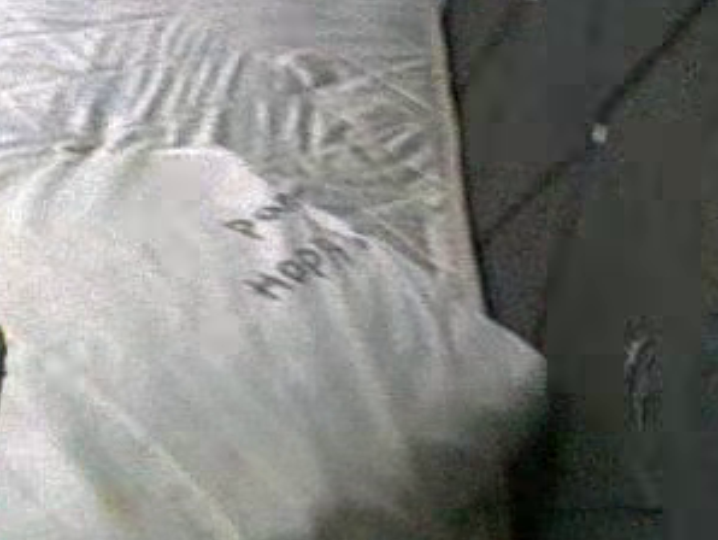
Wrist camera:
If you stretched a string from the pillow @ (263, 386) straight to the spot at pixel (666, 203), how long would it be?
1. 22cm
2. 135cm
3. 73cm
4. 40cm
1
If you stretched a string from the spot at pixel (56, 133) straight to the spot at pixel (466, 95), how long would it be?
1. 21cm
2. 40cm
2
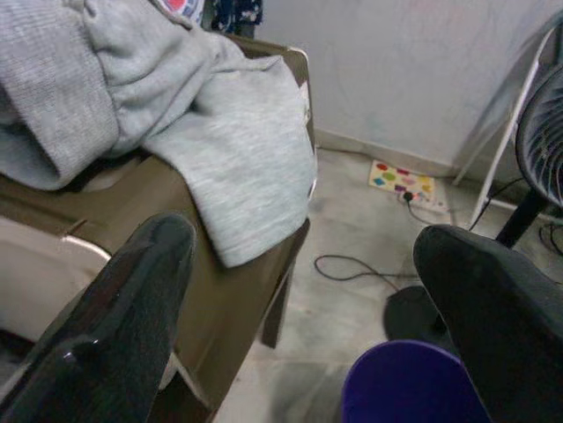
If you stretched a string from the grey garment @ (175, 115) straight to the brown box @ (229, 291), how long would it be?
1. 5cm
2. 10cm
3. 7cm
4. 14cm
4
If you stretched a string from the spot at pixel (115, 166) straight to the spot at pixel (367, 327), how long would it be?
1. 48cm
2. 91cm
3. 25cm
2
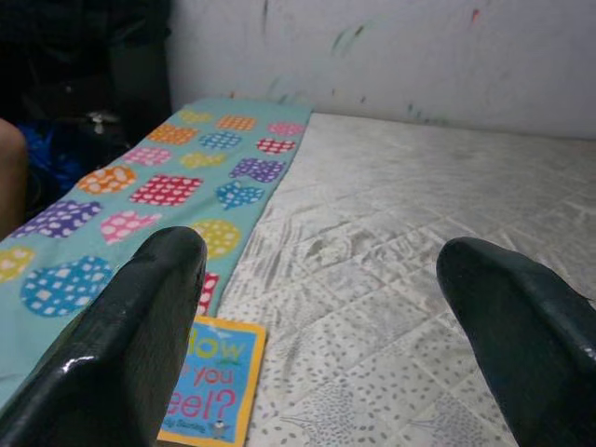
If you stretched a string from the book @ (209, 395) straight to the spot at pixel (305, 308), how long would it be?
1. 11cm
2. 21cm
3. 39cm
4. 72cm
2
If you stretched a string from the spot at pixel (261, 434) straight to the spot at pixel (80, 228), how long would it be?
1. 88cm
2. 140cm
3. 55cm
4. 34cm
3
